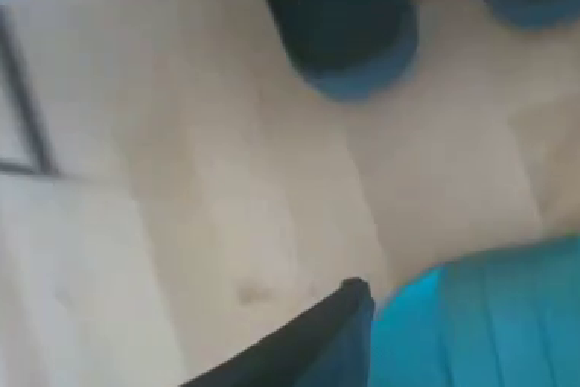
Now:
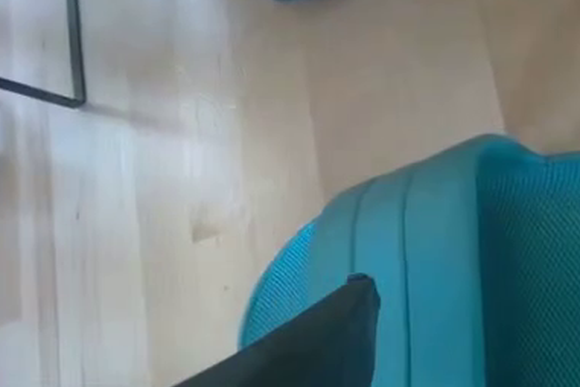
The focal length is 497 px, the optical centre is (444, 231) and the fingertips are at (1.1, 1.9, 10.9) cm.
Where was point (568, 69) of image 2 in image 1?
[576, 164]
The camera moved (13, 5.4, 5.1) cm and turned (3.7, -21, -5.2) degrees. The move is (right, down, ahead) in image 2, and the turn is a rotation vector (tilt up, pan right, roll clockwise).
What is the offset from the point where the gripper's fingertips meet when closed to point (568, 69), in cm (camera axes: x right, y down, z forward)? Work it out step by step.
Same point in image 1: (576, 164)
Lens distortion: small
Without the rotation = (576, 164) rotated by (-3.7, 21, 5.2) degrees = (807, 211)
Shift in x = 807 - 568 = 239 px
Pixels from centre = 807 - 444 = 363 px
Depth = (focal length * move right - pixels from centre * move ahead) / shift = (497 * 13 - 363 * 5.1) / 239 = (6461 - 1851.3) / 239 = 4609.7 / 239 = 19.3 cm
Right of the camera = (x - centre x) * depth / focal length = (568 - 444) * 19.3 / 497 = 4.8 cm
Down from the camera = (y - centre y) * depth / focal length = (69 - 231) * 19.3 / 497 = -6.3 cm
Offset = (right, down, depth) - fingertips = (4.8, -6.3, 19.3) - (1.1, 1.9, 10.9) = (3.7, -8.2, 8.4) cm
If I closed now, would that point be between the fingertips? no
